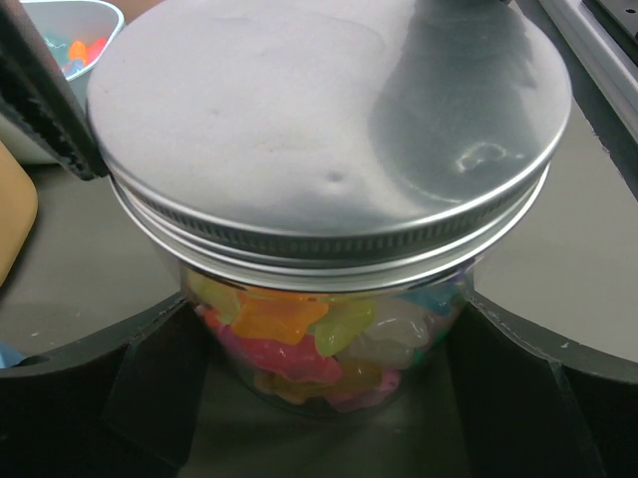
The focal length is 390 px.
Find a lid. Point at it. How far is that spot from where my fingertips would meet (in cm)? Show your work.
Where the fingertips would meet: at (326, 289), depth ~ 14.9 cm
Lid: at (306, 138), depth ~ 5.8 cm
Forward = object depth - fingertip depth = 5.8 - 14.9 = -9.1 cm
Right of the fingertips ~ -0.4 cm
Down from the fingertips ~ -3.4 cm
Total distance = sqrt(forward**2 + right**2 + down**2) = sqrt((-9.1)**2 + (-0.4)**2 + (-3.4)**2) = 9.7 cm
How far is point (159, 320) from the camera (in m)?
0.101
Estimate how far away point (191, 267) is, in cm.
6.1
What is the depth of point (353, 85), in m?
0.066
